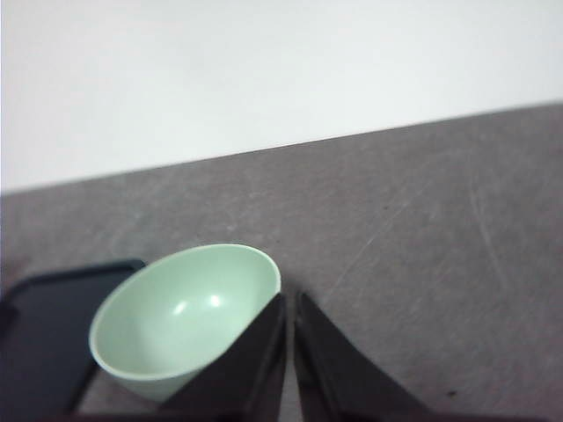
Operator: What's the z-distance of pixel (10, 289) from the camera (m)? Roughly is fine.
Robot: 0.44
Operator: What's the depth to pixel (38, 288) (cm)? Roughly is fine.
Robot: 44
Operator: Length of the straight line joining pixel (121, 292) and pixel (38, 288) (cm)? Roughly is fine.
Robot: 18
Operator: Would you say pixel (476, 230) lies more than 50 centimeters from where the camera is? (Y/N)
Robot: N
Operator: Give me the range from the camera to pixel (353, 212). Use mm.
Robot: 468
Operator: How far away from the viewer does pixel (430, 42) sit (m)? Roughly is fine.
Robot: 0.66
